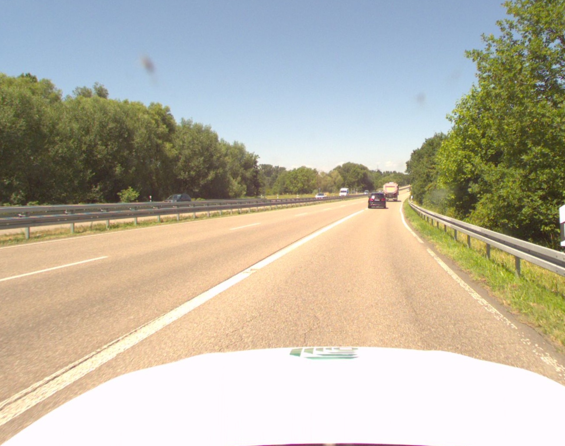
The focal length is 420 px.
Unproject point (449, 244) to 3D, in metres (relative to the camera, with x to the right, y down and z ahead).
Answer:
(4.51, 0.56, 11.05)

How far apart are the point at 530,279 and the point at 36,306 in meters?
7.10

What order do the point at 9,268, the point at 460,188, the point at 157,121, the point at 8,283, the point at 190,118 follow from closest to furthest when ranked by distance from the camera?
1. the point at 8,283
2. the point at 9,268
3. the point at 460,188
4. the point at 157,121
5. the point at 190,118

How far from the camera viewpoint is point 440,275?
7.70m

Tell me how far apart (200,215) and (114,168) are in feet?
76.1

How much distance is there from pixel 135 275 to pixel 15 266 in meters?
2.89

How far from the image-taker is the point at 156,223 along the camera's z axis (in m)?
20.8

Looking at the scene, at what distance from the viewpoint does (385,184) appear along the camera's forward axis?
76067 mm

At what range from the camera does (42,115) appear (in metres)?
38.9

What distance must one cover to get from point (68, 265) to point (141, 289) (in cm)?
298

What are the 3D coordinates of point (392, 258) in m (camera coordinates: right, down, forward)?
(2.56, 0.80, 9.59)

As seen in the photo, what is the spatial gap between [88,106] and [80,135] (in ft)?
17.3

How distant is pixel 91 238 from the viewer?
14086 mm

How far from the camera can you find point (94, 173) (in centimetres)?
4649

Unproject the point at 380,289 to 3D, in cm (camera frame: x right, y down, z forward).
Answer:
(154, 101, 652)

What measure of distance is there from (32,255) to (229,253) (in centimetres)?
463

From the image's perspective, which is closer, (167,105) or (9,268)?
(9,268)

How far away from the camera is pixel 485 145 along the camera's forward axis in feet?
56.2

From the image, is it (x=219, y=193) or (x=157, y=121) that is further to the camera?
(x=219, y=193)

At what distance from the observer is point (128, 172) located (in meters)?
51.0

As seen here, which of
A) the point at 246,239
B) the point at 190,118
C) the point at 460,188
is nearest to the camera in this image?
the point at 246,239

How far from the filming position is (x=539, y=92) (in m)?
11.2

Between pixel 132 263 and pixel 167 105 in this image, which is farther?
pixel 167 105
